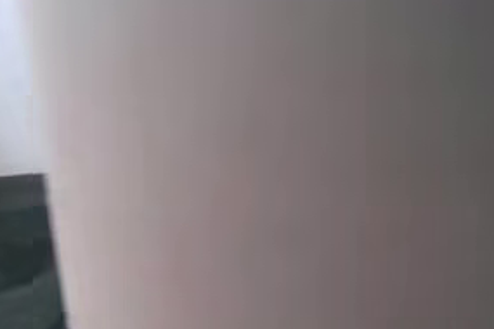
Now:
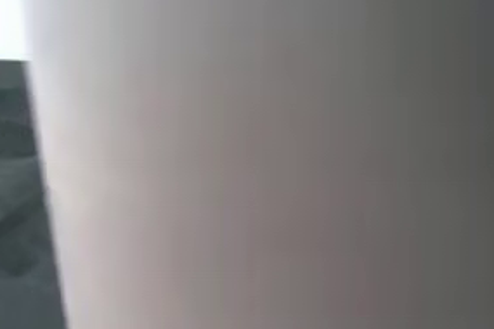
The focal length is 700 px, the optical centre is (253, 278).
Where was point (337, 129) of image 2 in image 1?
out of view
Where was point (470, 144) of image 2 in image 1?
out of view
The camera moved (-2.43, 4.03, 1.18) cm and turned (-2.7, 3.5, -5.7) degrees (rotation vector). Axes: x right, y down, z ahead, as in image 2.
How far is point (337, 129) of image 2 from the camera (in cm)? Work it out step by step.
Same point in image 1: out of view, so can't triangulate
Depth ≈ 4.2 cm
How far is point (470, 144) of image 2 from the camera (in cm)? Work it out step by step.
Same point in image 1: out of view, so can't triangulate
Depth ≈ 4.1 cm
